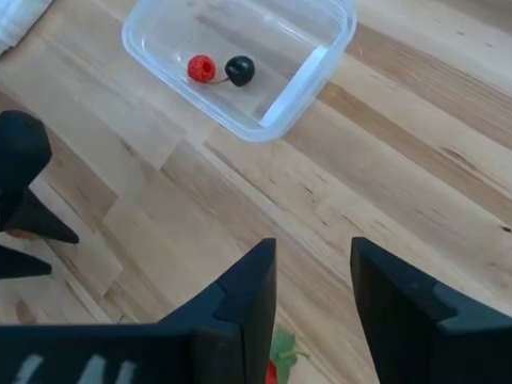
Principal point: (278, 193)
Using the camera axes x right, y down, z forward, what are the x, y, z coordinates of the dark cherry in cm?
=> (-3.7, -10.4, 28.7)
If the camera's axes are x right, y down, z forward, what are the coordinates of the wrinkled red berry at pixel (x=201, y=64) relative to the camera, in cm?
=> (-7.2, -11.3, 30.0)
